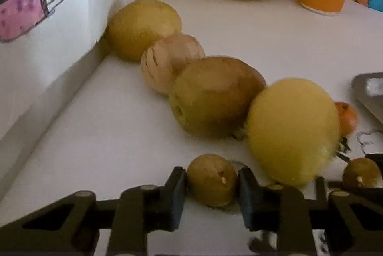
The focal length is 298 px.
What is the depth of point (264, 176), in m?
0.18
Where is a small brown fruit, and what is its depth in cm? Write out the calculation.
Pixel: (212, 179)
Edge pixels: (204, 205), (220, 156)
Apparent span = √((220 - 204)² + (205 - 156)²) = 52 px
Physical span ≈ 2.7 cm
Depth = focal length · physical span / apparent span = 298 · 2.7 / 52 = 15.5 cm
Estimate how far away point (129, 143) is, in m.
0.19
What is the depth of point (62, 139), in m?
0.18
